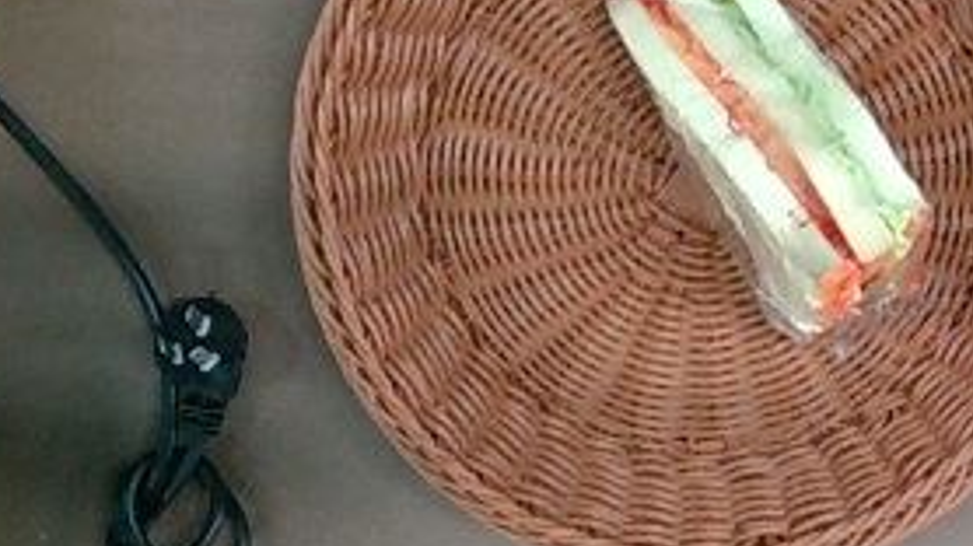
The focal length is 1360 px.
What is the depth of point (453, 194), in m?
0.526
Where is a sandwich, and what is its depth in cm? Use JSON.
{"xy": [813, 190], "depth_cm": 42.3}
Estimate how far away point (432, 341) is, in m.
0.528
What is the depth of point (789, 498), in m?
0.534
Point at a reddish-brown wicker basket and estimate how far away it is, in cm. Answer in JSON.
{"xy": [544, 320], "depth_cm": 53.9}
